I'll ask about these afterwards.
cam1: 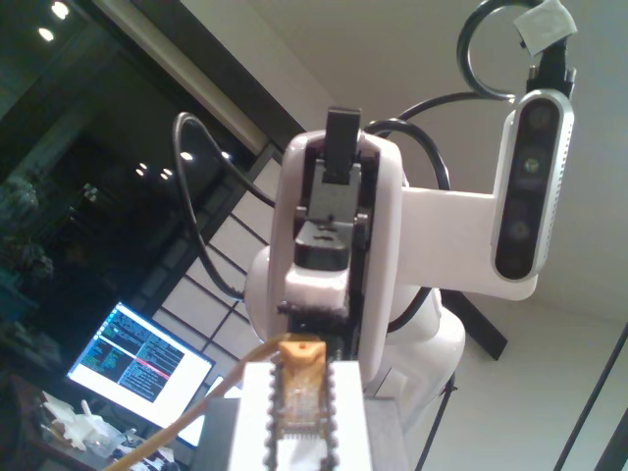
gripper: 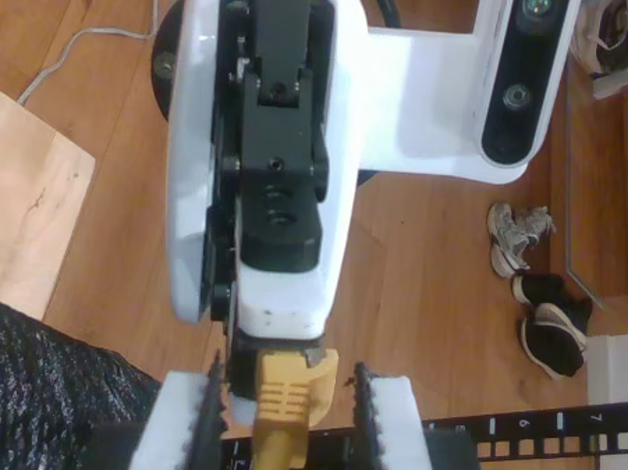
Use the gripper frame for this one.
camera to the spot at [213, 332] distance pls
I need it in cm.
192 cm
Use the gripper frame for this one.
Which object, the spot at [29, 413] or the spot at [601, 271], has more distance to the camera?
the spot at [601, 271]
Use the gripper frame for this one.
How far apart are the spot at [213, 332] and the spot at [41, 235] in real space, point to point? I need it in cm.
127 cm
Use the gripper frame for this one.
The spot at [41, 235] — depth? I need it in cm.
67 cm
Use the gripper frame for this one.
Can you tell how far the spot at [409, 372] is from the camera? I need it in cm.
251 cm
